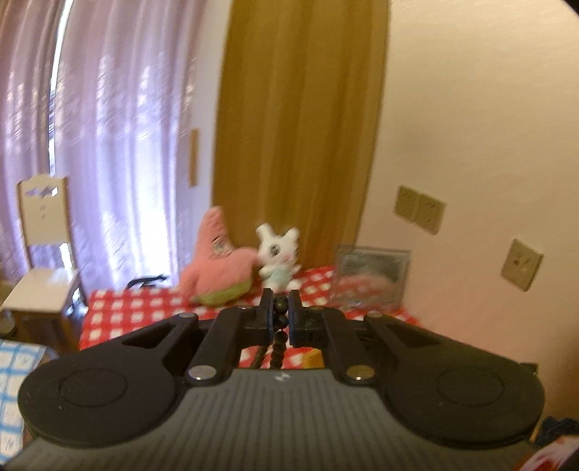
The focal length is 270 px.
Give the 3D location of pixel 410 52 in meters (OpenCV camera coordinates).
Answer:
(0.377, -0.516, 0.600)

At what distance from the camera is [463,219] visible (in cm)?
53.8

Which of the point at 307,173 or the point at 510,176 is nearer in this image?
the point at 510,176

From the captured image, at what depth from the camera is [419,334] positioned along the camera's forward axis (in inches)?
2.96

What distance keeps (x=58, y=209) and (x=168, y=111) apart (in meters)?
0.787

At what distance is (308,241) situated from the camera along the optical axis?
833mm

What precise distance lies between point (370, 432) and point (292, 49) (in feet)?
2.417

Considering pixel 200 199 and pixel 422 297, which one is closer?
pixel 422 297

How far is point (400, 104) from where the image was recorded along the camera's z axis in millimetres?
679

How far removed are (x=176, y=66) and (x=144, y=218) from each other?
0.849 metres

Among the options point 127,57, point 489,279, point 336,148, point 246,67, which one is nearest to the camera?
point 489,279

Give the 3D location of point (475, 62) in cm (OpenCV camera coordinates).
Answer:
(46.4, -39.9, 42.7)

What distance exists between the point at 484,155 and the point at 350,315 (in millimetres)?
522

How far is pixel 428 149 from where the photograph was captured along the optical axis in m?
0.617

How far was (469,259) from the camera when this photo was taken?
20.51 inches

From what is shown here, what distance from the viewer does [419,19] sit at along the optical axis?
53.4 centimetres

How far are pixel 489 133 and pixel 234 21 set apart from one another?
64.4cm

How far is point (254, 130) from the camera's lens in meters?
0.636

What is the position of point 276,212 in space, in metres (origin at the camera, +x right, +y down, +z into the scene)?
(-0.016, -0.047, 0.747)

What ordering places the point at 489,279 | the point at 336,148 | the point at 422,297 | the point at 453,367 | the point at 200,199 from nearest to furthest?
1. the point at 453,367
2. the point at 489,279
3. the point at 422,297
4. the point at 336,148
5. the point at 200,199

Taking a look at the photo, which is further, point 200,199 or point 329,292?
point 200,199

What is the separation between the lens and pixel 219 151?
0.621m

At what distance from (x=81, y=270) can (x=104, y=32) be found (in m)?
1.346
